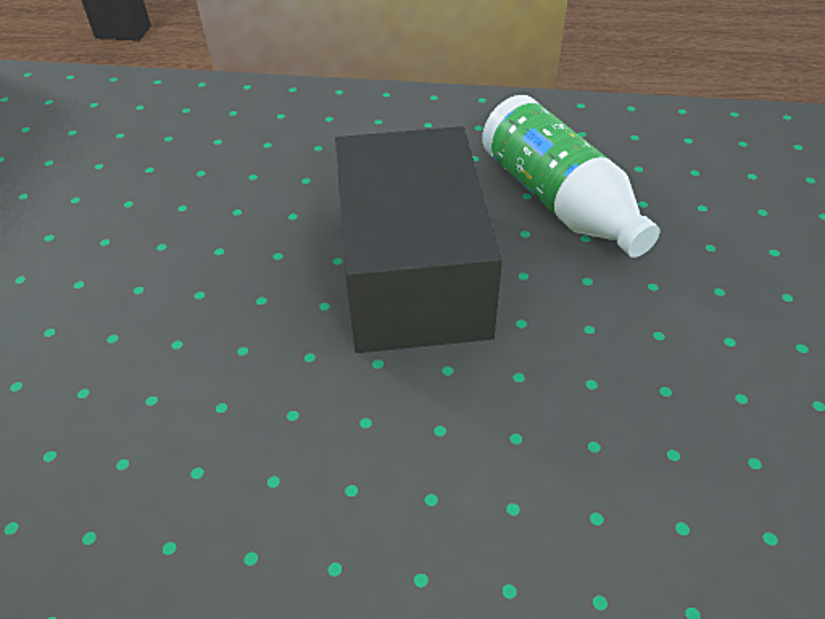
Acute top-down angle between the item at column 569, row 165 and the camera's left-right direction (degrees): 61
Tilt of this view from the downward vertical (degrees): 42
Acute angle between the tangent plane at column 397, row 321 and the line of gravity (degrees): 0
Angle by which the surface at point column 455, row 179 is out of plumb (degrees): 90
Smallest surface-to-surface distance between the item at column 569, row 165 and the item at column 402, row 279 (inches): 1.9
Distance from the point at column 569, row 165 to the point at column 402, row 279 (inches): 7.6
